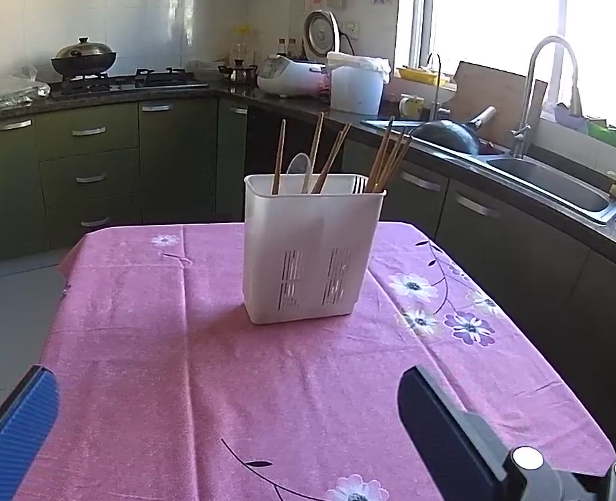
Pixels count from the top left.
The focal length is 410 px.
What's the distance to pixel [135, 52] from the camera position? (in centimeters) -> Approx. 195.7 centimeters.
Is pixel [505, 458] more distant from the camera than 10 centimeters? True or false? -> False.
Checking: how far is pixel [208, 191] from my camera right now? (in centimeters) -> Approx. 205.5 centimeters.
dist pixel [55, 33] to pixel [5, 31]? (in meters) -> Approx. 0.280 meters.
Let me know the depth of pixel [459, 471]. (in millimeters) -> Approx. 80 millimeters.
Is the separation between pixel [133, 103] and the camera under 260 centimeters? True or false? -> True.
